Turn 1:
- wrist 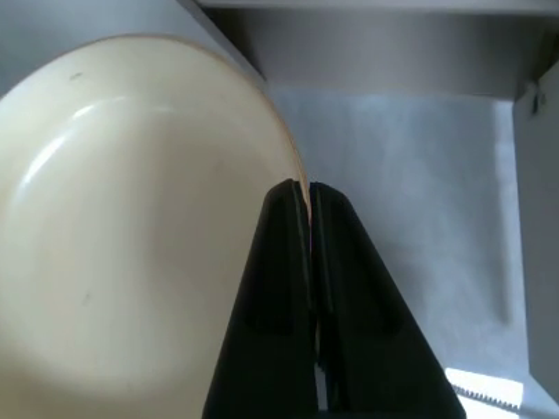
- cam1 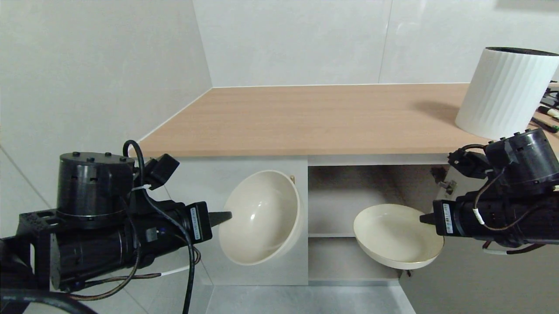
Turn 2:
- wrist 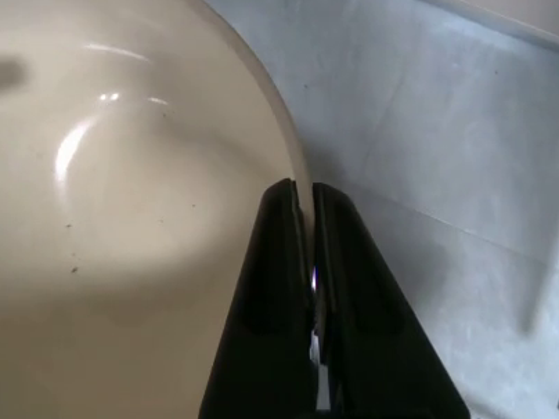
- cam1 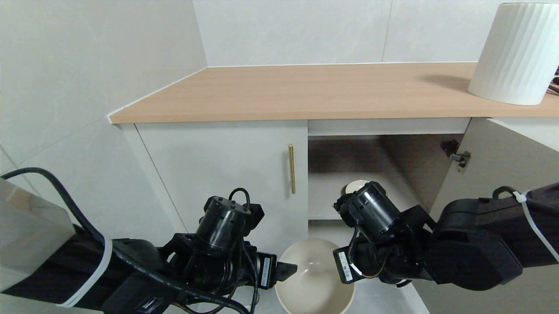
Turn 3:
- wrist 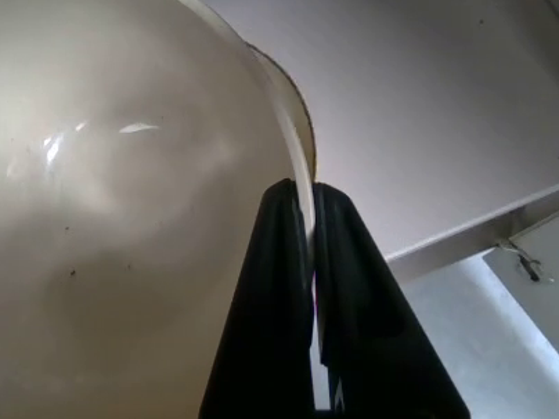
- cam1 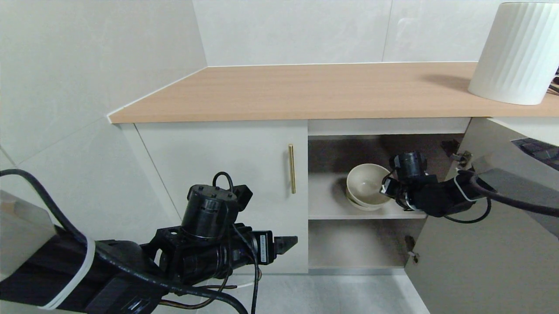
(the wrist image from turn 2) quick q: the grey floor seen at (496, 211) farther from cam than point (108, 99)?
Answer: yes
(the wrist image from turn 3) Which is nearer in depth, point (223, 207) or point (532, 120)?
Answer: point (223, 207)
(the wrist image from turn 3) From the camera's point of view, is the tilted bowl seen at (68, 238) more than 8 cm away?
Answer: yes
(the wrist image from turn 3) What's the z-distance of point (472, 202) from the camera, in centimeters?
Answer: approximately 21.4 cm
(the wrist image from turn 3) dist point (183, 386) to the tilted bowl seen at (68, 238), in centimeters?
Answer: approximately 7.6 cm
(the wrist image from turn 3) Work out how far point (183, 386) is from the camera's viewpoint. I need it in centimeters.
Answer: approximately 16.2 cm
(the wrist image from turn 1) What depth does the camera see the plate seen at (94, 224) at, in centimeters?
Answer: approximately 17.0 cm
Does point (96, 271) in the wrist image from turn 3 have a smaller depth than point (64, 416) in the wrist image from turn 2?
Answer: no
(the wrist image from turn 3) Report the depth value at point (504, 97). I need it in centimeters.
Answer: approximately 21.7 cm
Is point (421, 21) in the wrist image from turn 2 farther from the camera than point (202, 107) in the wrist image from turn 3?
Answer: yes
